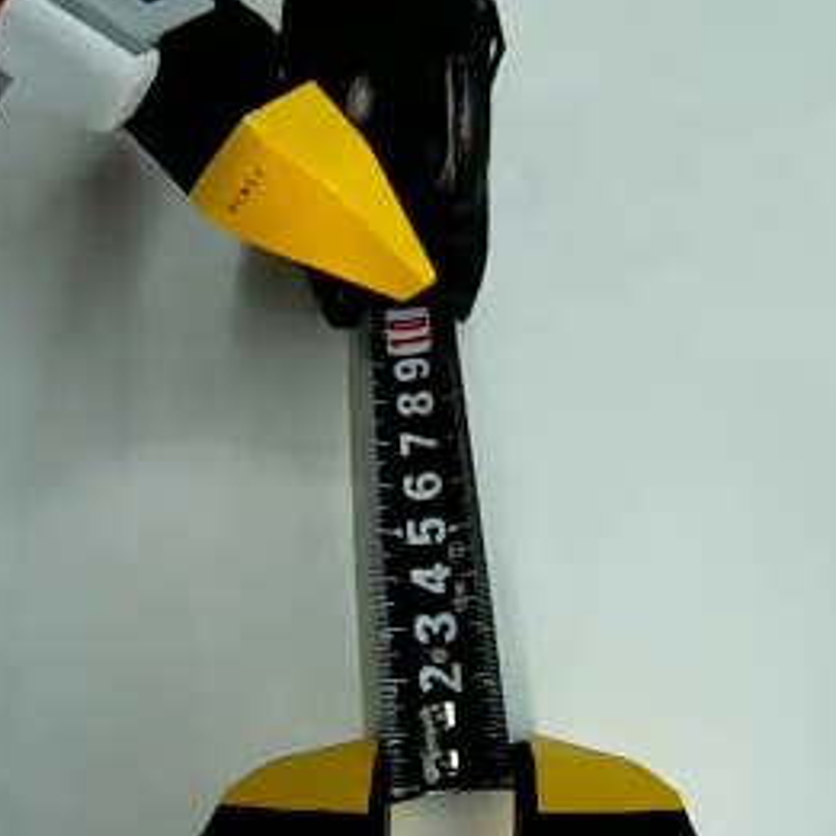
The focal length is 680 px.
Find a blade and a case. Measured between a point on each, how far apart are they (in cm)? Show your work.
Blade: at (418, 568), depth ≈ 12.3 cm
Case: at (418, 72), depth ≈ 14.0 cm
Offset across the image ≈ 10.5 cm
Depth offset = 14.0 − 12.3 = 1.7 cm
Total distance = √(offset across the image² + depth offset²) = √(10.5² + 1.7²) = 10.6 cm
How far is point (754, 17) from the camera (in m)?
0.268
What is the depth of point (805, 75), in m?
0.245
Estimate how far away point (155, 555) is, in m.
0.151
